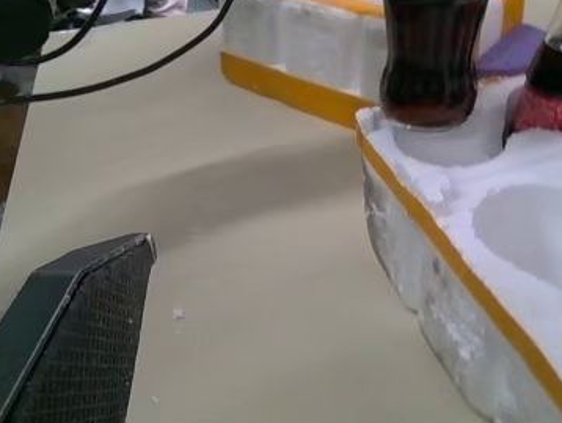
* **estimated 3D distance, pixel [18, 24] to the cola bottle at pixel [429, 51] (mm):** 242
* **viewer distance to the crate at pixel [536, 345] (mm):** 243
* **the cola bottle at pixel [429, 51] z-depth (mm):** 338
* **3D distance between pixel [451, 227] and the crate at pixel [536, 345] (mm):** 77
